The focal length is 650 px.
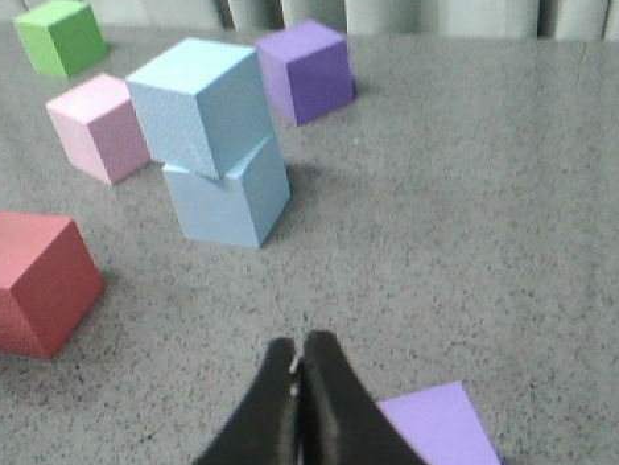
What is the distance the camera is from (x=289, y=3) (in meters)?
0.716

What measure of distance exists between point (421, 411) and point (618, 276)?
0.183 meters

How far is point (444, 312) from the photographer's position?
0.377 metres

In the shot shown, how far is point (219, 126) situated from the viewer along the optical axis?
0.393 metres

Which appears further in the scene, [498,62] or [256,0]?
[256,0]

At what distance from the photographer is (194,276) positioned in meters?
0.431

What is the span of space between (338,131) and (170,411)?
0.280 metres

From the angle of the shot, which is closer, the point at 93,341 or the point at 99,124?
the point at 93,341

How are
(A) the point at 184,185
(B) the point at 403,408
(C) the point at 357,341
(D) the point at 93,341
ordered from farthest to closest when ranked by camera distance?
(A) the point at 184,185, (D) the point at 93,341, (C) the point at 357,341, (B) the point at 403,408

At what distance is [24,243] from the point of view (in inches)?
15.17

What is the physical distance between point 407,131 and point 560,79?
0.144 meters

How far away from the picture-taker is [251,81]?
0.407m

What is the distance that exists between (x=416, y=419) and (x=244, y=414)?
0.185m

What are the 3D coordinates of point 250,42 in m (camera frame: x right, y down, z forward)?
(-0.065, -0.208, 0.707)

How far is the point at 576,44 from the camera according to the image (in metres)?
0.596

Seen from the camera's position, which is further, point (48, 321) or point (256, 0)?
point (256, 0)

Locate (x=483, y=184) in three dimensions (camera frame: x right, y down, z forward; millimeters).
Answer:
(123, -34, 461)

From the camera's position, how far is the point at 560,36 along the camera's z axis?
616 millimetres

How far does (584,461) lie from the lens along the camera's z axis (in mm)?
300

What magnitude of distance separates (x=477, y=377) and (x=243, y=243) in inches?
7.11

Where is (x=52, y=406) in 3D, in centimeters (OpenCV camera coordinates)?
(-14.3, 9.6, 36.7)

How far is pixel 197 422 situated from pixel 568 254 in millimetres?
238

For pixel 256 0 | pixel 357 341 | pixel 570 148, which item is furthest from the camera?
pixel 256 0
